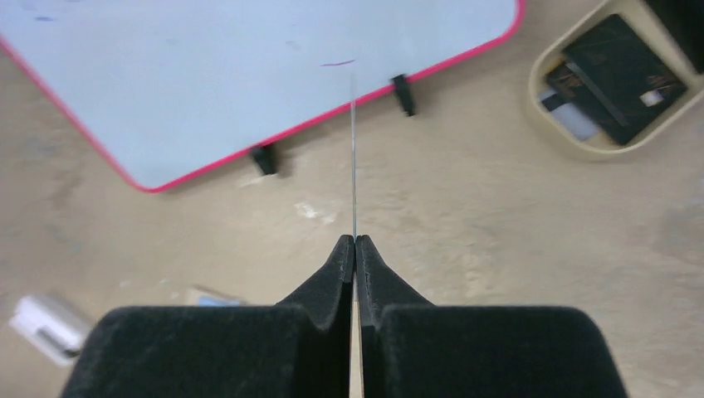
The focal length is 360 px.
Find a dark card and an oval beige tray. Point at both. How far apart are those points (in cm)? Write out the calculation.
Dark card: at (637, 86), depth ≈ 29.2 cm
Oval beige tray: at (597, 148), depth ≈ 30.3 cm
Offset across the image ≈ 5.6 cm
Depth offset = 30.3 − 29.2 = 1.1 cm
Total distance = √(offset across the image² + depth offset²) = √(5.6² + 1.1²) = 5.7 cm
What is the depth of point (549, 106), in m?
0.32
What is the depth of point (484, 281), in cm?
32.0
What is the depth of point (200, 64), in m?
0.32
